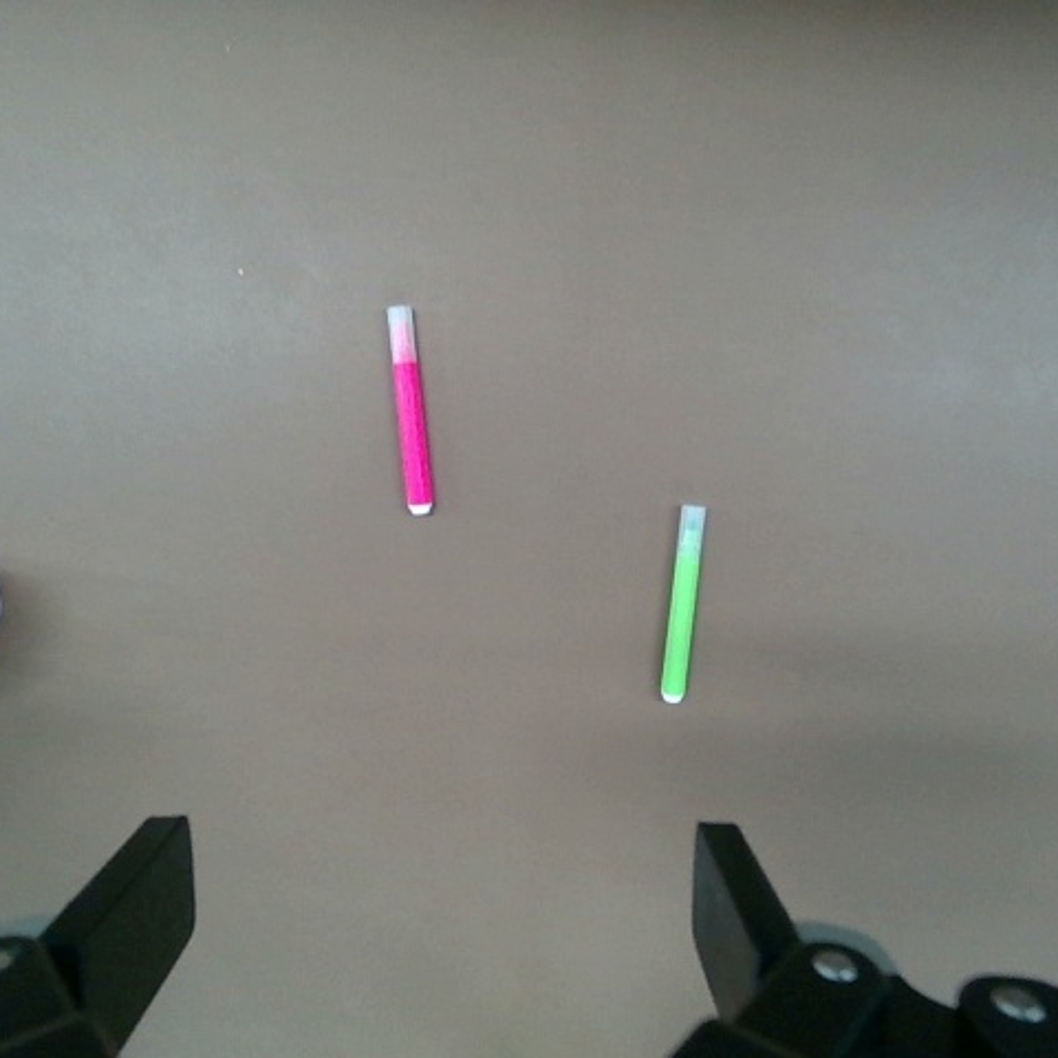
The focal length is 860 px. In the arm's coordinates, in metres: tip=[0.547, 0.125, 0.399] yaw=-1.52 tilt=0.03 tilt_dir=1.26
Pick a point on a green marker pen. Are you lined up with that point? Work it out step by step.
Green marker pen: pixel (693, 516)
Going straight down, the gripper lands at: (505, 558)
Gap right in the image: about 0.122 m
Gap up in the image: about 0.027 m
Image right, in the arm's axes = (cos(yaw), sin(yaw)) = (cos(-1.52), sin(-1.52)) = (0.051, -0.999)
Image up, in the arm's axes = (-sin(yaw), cos(yaw)) = (0.999, 0.051)
Move = gap right * image right + gap up * image up = 0.122 * (0.051, -0.999) + 0.027 * (0.999, 0.051) = (0.033, -0.121) m
Target = tip + move = (0.547, 0.125) + (0.033, -0.121) = (0.580, 0.004) m
Length of the move = sqrt(0.033^2 + (-0.121)^2) = 0.125 m
Lined up (within 0.02 m)? 0.125 >= 0.02, so no
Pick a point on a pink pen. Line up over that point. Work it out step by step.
Pink pen: pixel (400, 318)
Going straight down, the gripper lands at: (505, 558)
Gap right in the image: about -0.065 m
Gap up in the image: about 0.156 m
Image right, in the arm's axes = (cos(yaw), sin(yaw)) = (cos(-1.52), sin(-1.52)) = (0.051, -0.999)
Image up, in the arm's axes = (-sin(yaw), cos(yaw)) = (0.999, 0.051)
Move = gap right * image right + gap up * image up = -0.065 * (0.051, -0.999) + 0.156 * (0.999, 0.051) = (0.153, 0.073) m
Target = tip + move = (0.547, 0.125) + (0.153, 0.073) = (0.700, 0.198) m
Length of the move = sqrt(0.153^2 + 0.073^2) = 0.170 m
Lined up before moving (within 0.02 m)? 0.170 >= 0.02, so no
